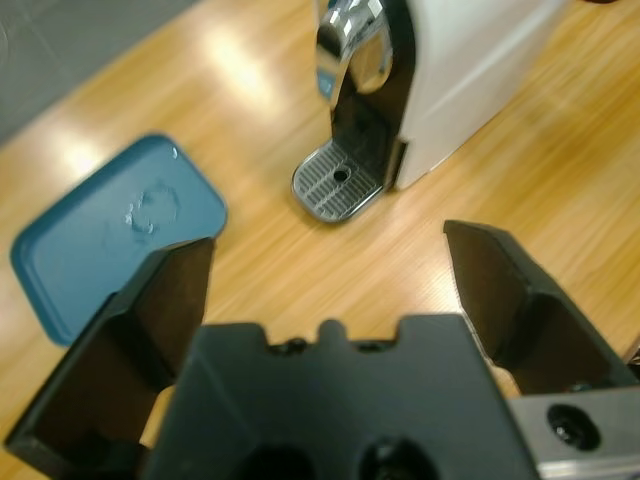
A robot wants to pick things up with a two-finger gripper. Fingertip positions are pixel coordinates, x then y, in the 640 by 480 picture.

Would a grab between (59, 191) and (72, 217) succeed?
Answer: Yes

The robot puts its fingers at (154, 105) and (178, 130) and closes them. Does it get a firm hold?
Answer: No

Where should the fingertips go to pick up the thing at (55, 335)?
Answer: [[90, 163], [109, 192]]

